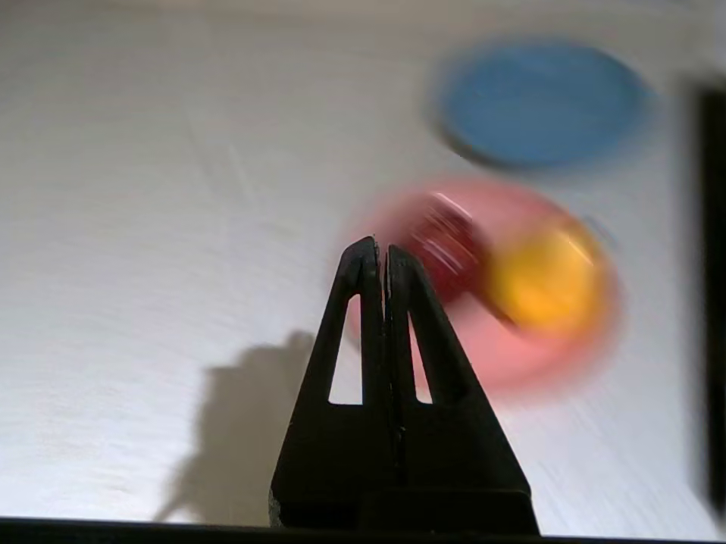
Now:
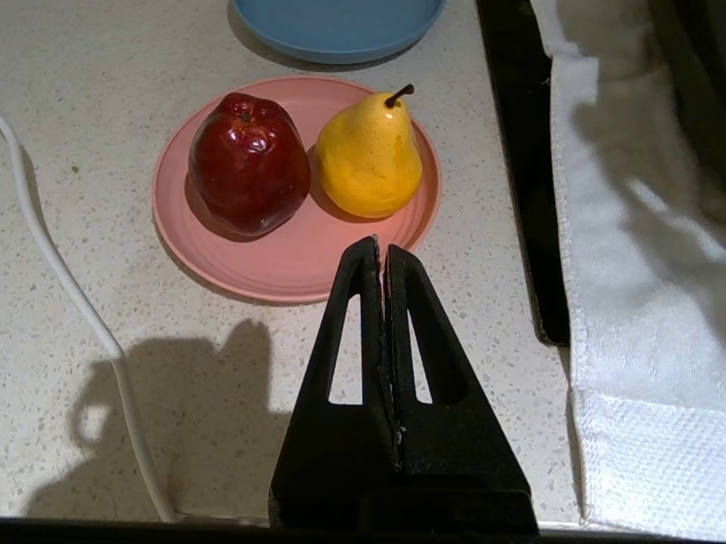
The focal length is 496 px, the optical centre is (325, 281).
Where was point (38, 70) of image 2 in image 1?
[266, 142]
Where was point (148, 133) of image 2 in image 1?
[345, 212]
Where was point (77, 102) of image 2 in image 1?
[292, 175]
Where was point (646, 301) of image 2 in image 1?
out of view
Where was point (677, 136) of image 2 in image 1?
out of view
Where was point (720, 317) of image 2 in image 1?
out of view
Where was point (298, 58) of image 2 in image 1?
[492, 163]
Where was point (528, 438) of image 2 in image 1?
out of view
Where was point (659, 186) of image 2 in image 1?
out of view
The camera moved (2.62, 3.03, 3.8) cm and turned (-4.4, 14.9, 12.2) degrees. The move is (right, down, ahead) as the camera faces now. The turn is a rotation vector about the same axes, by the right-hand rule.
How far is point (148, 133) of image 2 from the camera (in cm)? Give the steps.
Match in image 1: (345, 212)
Lens distortion: small
Without the rotation = (345, 212) rotated by (4.4, -14.9, -12.2) degrees = (194, 182)
Disparity in y = 182 - 133 = 49 px
Pixels from centre = 182 - 281 = -99 px
Depth = (focal length * move down - pixels from centre * move ahead) / disparity = (496 * 3.03 - (-99) * 3.8) / 49 = (1502.88 - (-376.2)) / 49 = 1879.08 / 49 = 38.3 cm
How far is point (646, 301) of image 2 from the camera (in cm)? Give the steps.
Match in image 1: out of view, so can't triangulate
Estimated depth: about 30.6 cm
